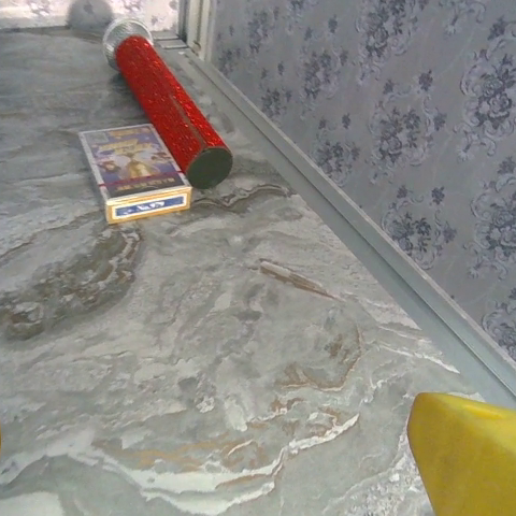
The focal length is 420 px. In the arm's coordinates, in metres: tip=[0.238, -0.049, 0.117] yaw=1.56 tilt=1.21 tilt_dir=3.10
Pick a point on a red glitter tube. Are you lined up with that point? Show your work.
Red glitter tube: at (168, 102)
Where the gripper would land, going straight down: below the picture
Gap right in the picture: about -0.019 m
Gap up in the picture: about 0.278 m
Picture right, in the arm's axes = (cos(yaw), sin(yaw)) = (cos(1.56), sin(1.56)) = (0.011, 1.000)
Picture up, in the arm's axes = (-sin(yaw), cos(yaw)) = (-1.000, 0.011)
Move = gap right * picture right + gap up * picture up = -0.019 * (0.011, 1.000) + 0.278 * (-1.000, 0.011) = (-0.278, -0.016) m
New position = tip + move = (0.238, -0.049) + (-0.278, -0.016) = (-0.040, -0.065) m
Distance to move = sqrt((-0.278)^2 + (-0.016)^2) = 0.278 m
Lined up (within 0.02 m)? 0.278 >= 0.02, so no
